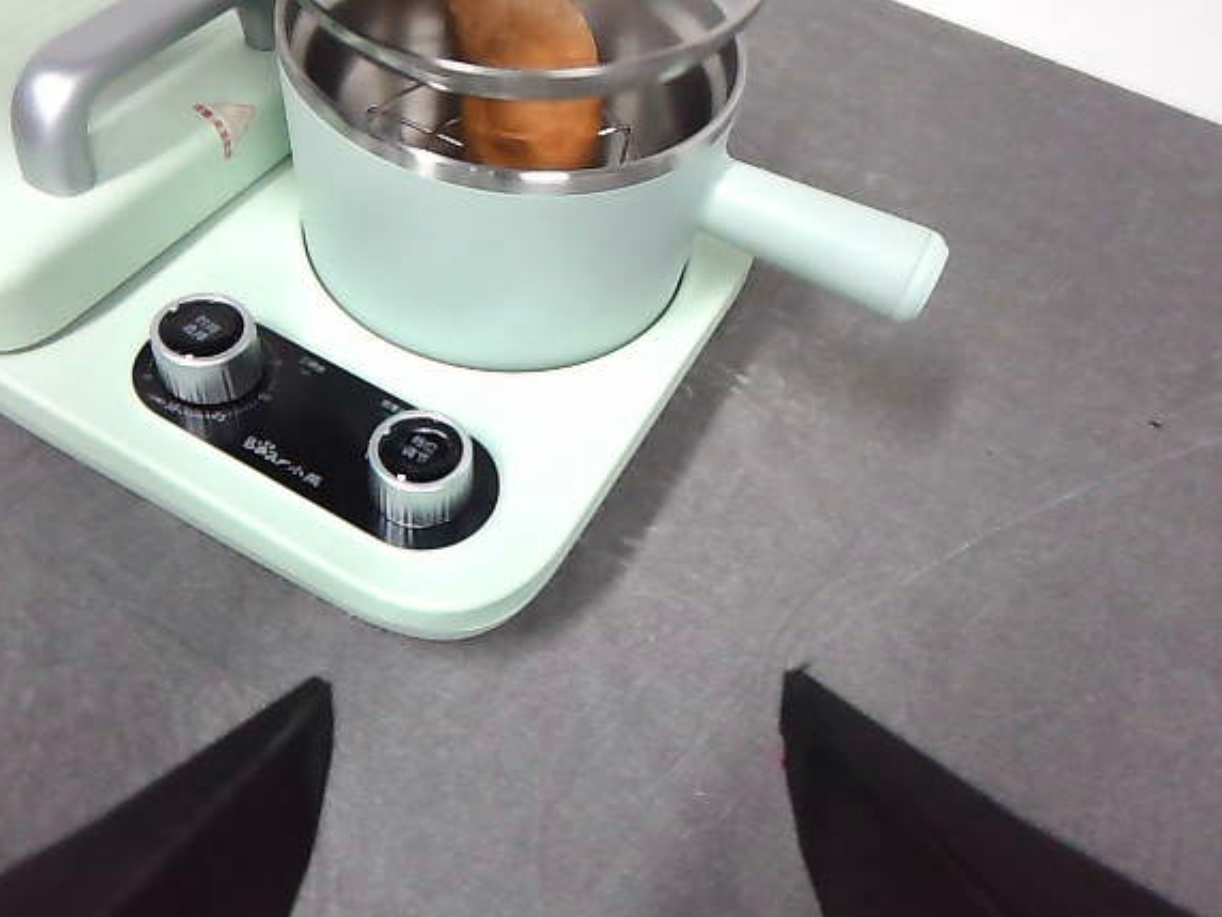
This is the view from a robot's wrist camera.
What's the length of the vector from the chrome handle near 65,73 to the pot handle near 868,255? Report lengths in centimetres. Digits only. 26.0
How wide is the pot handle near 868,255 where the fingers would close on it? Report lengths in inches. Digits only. 1.1
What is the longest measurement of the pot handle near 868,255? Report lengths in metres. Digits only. 0.079
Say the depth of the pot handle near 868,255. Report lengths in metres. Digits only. 0.314
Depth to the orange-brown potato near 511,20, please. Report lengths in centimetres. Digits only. 33.0
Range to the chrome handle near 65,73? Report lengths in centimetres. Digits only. 30.1
